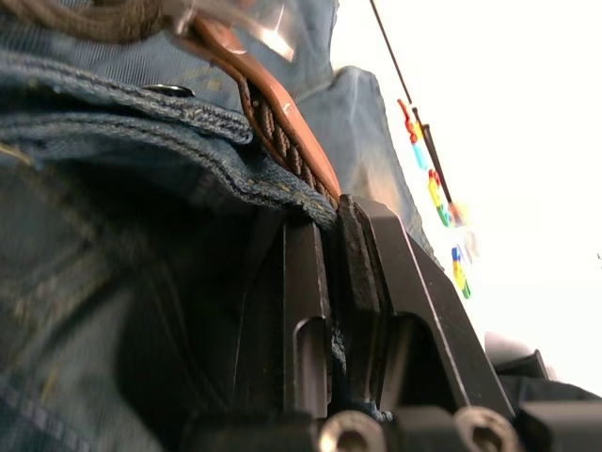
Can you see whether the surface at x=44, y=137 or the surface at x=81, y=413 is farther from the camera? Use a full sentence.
Given the surface at x=44, y=137 and the surface at x=81, y=413, the farther one from the lens is the surface at x=81, y=413.

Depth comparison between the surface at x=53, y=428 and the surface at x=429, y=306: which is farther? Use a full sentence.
Between the surface at x=53, y=428 and the surface at x=429, y=306, the more distant from the lens is the surface at x=53, y=428.

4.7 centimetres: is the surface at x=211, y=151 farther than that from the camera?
Yes

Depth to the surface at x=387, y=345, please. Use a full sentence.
The depth of the surface at x=387, y=345 is 6.2 centimetres.

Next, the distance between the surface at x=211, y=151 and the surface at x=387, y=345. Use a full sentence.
Between the surface at x=211, y=151 and the surface at x=387, y=345, the distance is 5.1 centimetres.

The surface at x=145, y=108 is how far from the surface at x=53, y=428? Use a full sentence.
From the surface at x=53, y=428 to the surface at x=145, y=108 it is 9.0 centimetres.

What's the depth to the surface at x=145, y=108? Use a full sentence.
Measured from the camera, the surface at x=145, y=108 is 6.9 centimetres away.

